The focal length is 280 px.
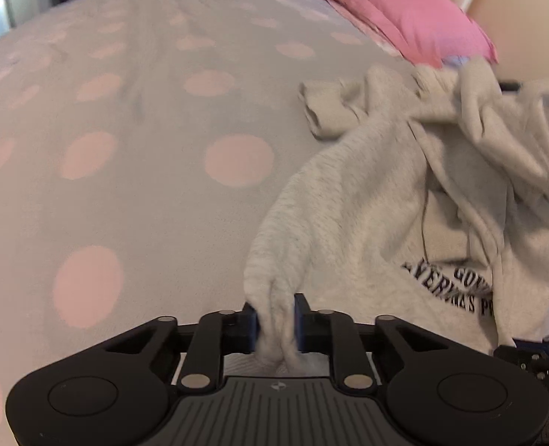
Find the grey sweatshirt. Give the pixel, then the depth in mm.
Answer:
[369,224], 223 mm

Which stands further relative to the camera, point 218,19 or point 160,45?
point 218,19

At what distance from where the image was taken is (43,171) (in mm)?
235

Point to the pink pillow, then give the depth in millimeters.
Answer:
(406, 19), 509 millimeters

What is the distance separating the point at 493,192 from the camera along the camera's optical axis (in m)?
0.208

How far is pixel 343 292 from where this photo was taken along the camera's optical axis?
0.612 ft

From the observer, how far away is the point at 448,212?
249 mm

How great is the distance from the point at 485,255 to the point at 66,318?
1.255ft

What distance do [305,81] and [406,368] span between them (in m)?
0.404

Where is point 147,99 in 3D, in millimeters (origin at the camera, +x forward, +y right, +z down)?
(312, -166, -164)

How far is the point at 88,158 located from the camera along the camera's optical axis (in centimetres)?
25.3

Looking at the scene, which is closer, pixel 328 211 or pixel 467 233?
pixel 328 211

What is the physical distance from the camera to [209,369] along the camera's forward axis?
6.5cm

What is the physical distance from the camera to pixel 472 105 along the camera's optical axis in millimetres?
183

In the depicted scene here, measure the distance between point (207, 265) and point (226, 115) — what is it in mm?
187

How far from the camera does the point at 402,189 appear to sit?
0.246 m

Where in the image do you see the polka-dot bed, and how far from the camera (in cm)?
(135, 194), 24.1 cm

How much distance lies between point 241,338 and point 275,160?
0.715 ft

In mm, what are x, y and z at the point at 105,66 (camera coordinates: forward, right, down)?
(348, -282, -266)

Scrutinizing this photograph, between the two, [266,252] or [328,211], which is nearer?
[266,252]
